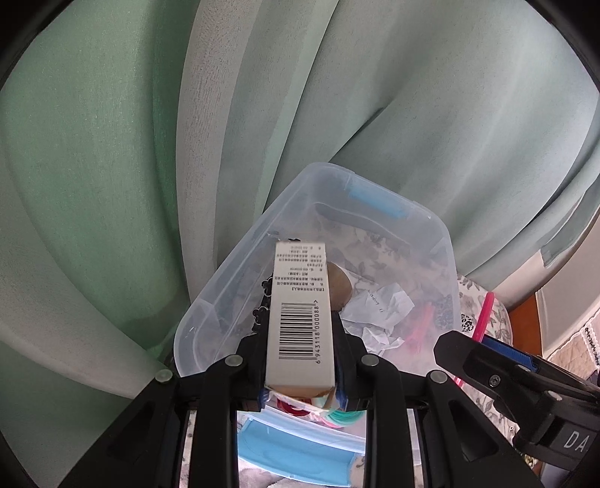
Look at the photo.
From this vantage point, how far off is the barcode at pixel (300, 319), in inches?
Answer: approx. 3.3 in
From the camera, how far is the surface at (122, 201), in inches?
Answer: approx. 7.2 in
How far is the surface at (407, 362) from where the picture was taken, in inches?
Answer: approx. 11.9 in
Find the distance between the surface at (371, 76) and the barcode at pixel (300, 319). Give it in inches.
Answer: approx. 12.9 in
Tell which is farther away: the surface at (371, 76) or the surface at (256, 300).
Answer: the surface at (371, 76)
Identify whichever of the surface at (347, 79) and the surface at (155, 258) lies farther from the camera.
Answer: the surface at (155, 258)
